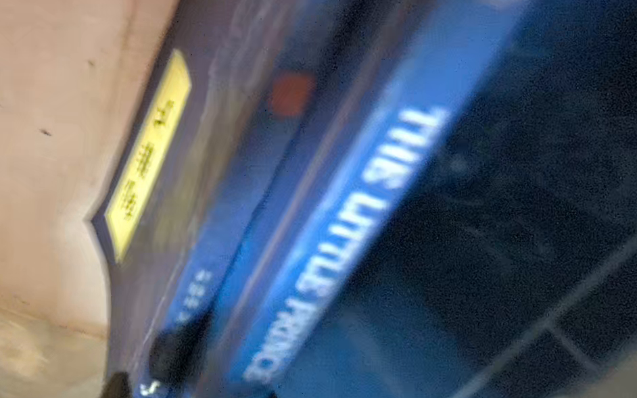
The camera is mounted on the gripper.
<question>Which is at less depth: the spot at pixel (x=302, y=229) or the spot at pixel (x=147, y=365)?
[A] the spot at pixel (x=147, y=365)
[B] the spot at pixel (x=302, y=229)</question>
<answer>[B] the spot at pixel (x=302, y=229)</answer>
<question>Guess how far the Little Prince book @ (x=332, y=249) is from the lens.
[A] 68 millimeters
[B] 35 millimeters</question>
<answer>[A] 68 millimeters</answer>
<question>Estimate the camera's range to the spot at pixel (x=304, y=171).
[A] 69 millimeters
[B] 37 millimeters
[C] 20 millimeters</question>
<answer>[A] 69 millimeters</answer>
<question>What distance is the spot at pixel (x=315, y=176) from the camera at?
[A] 67 millimeters
[B] 125 millimeters</question>
<answer>[A] 67 millimeters</answer>
